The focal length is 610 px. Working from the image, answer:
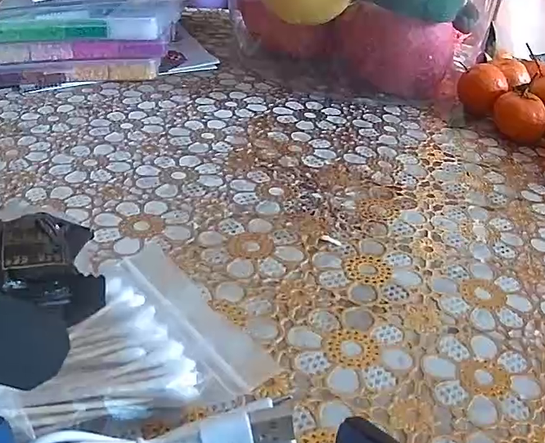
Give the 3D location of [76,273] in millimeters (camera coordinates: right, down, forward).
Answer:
(-54, 14, 162)

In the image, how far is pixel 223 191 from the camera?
0.29 meters

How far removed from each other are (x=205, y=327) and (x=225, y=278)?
42 millimetres

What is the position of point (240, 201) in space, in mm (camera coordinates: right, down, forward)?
(-15, -9, 281)

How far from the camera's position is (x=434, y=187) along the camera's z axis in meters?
0.30

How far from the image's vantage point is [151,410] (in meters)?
0.17

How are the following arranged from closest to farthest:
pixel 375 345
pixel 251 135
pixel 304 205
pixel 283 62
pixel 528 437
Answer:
pixel 528 437
pixel 375 345
pixel 304 205
pixel 251 135
pixel 283 62

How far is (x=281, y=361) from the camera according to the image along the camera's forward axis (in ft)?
0.66

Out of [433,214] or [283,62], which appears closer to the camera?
[433,214]

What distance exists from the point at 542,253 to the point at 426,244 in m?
0.06

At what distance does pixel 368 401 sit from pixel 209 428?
59mm

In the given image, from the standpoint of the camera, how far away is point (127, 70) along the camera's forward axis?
0.39m

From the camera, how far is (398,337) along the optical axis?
21.4cm

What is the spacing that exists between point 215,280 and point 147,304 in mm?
43

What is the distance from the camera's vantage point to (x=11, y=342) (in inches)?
4.48

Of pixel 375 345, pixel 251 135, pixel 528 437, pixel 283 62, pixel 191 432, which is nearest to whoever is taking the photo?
pixel 191 432

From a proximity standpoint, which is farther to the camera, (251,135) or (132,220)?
(251,135)

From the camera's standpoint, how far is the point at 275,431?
162 millimetres

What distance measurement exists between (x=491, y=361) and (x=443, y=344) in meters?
0.02

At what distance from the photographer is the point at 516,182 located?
0.32m

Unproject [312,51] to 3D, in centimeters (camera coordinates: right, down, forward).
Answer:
(2.8, -11.2, 39.6)

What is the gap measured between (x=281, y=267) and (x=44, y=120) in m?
0.19

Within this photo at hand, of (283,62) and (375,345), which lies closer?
(375,345)
